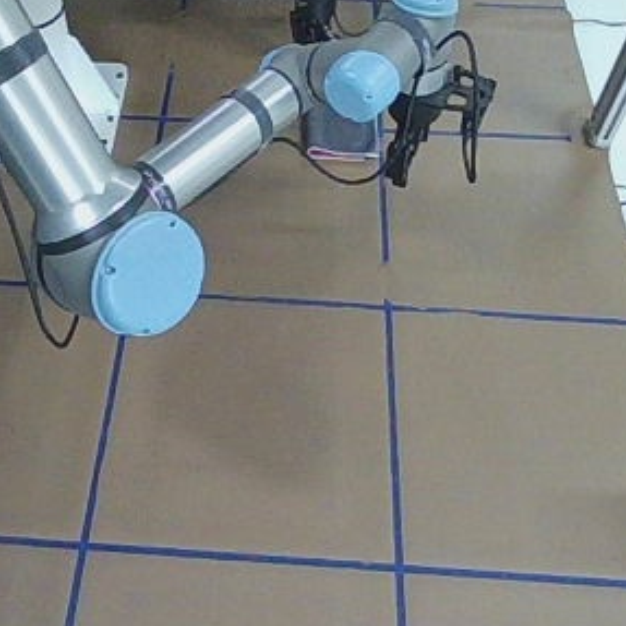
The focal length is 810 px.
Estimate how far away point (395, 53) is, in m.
0.90
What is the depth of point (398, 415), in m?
1.13
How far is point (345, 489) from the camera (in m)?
1.07
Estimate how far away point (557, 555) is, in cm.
102.0
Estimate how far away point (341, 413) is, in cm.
113.3
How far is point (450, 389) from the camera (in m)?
1.16
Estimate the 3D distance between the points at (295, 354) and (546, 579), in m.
0.45
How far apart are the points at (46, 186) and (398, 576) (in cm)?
64.5
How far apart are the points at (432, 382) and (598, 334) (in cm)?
27.4
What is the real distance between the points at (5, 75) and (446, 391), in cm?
76.7
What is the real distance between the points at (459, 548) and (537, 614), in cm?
11.6
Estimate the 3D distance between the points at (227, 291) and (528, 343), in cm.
45.9
